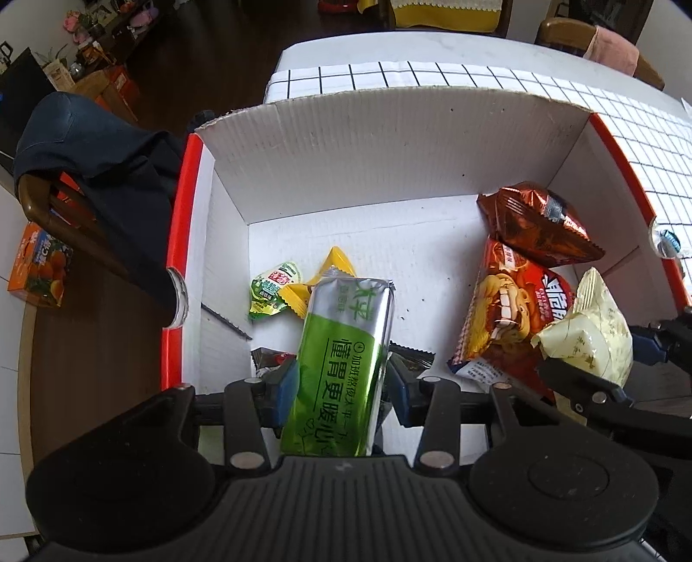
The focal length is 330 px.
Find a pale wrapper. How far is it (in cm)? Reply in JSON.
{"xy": [592, 338], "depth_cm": 11.6}
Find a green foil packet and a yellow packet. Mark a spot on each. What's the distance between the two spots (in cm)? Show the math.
Green foil packet: at (265, 301), depth ≈ 21.6 cm
Yellow packet: at (296, 293), depth ≈ 21.5 cm
Offset across the image ≈ 2.3 cm
Depth offset = 21.6 - 21.5 = 0.1 cm
Straight-line distance = sqrt(offset across the image^2 + depth offset^2) = sqrt(2.3^2 + 0.1^2) = 2.3 cm
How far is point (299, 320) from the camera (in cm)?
22.9
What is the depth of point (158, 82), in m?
1.624
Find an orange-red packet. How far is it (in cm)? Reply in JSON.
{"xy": [517, 297], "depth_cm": 16.9}
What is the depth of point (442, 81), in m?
0.323
